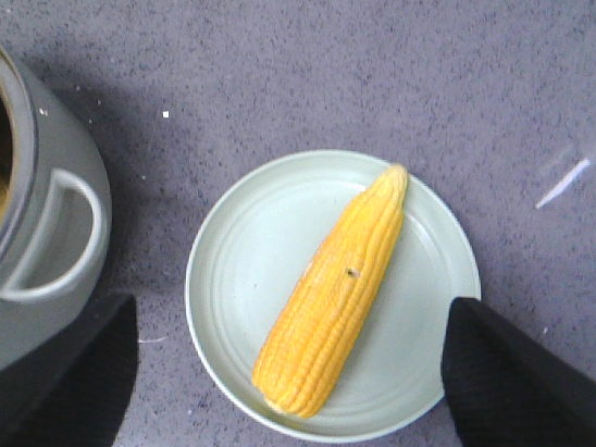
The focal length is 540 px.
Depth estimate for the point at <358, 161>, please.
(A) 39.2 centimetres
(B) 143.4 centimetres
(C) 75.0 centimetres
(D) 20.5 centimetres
(A)
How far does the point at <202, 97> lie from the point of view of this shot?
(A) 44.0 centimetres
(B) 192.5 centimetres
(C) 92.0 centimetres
(A)
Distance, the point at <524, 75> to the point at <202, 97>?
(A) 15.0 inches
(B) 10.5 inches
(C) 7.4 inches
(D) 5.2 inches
(B)
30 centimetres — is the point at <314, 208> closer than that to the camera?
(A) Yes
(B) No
(B)
